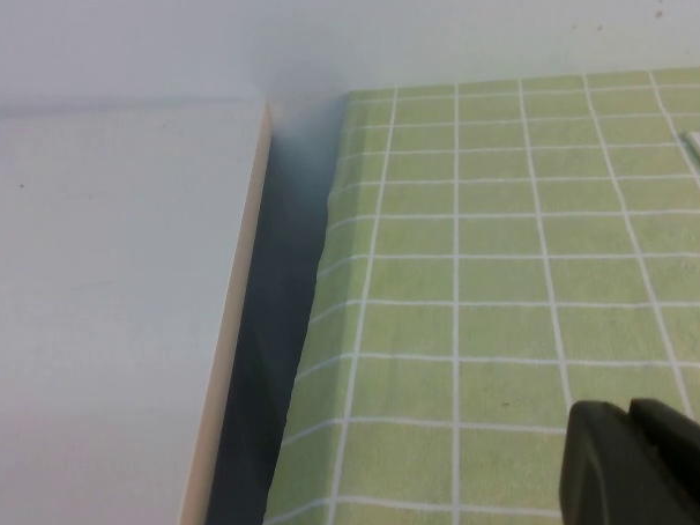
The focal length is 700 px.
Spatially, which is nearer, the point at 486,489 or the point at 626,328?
the point at 486,489

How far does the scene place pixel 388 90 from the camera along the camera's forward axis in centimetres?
55.8

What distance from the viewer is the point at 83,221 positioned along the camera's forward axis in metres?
0.466

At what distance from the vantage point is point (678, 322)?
0.332 metres

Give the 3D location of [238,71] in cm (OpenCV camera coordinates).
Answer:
(-8.9, -15.3, 56.2)

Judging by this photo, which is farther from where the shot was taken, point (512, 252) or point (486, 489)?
point (512, 252)

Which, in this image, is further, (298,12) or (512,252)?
(298,12)

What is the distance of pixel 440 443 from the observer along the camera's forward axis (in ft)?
0.943

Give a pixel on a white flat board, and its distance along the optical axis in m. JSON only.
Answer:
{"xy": [95, 315], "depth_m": 0.390}

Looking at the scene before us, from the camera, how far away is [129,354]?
0.362m

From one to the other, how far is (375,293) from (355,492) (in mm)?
120

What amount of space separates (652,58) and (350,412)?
39.4 centimetres

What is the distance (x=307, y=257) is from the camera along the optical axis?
0.674m

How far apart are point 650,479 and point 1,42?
0.601 meters

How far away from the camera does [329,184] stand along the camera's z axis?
62.3 cm

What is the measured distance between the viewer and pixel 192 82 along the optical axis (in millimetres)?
572

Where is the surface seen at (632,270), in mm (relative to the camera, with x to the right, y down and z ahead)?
(146, 4, 364)

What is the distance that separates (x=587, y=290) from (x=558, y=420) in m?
0.087
